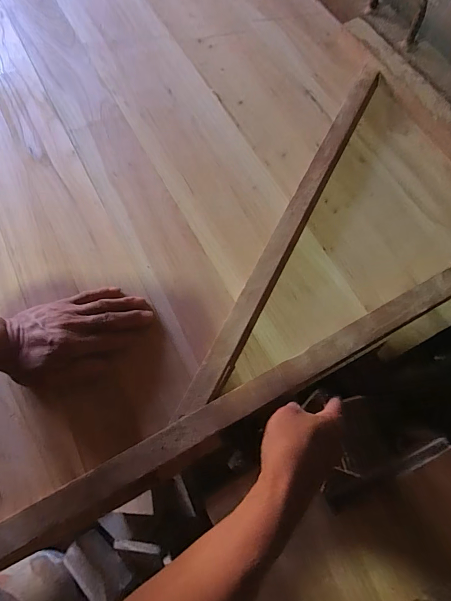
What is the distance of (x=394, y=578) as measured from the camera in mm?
361

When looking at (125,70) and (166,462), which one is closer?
(166,462)

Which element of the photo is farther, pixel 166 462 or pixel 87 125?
pixel 87 125

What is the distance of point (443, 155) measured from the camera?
1.744ft

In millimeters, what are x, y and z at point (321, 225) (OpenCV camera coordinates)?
(137, -108, 495)

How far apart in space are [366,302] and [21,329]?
1.409ft

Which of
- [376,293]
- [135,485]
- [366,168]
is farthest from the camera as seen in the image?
[366,168]

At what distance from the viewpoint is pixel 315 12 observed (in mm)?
638

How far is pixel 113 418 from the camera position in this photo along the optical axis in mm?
432

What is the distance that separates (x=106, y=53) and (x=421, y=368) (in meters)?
1.052

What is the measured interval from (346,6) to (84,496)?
0.859 metres

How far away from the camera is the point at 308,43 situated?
0.620m

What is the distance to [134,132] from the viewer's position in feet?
1.828

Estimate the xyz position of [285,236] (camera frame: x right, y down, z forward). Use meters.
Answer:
(0.081, -0.086, 0.466)

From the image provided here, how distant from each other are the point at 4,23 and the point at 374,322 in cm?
87.9

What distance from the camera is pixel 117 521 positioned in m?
0.980

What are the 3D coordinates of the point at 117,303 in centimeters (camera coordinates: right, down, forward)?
(-13.5, 0.4, 43.1)

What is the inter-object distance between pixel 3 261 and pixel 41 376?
198 millimetres

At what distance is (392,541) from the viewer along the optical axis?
0.379 m

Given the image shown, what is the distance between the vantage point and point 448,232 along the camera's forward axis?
480mm

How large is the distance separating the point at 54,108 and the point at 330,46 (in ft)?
1.611

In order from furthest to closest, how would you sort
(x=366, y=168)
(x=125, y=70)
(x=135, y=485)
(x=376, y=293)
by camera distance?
(x=125, y=70)
(x=366, y=168)
(x=376, y=293)
(x=135, y=485)

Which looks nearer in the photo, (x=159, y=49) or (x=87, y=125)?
(x=87, y=125)
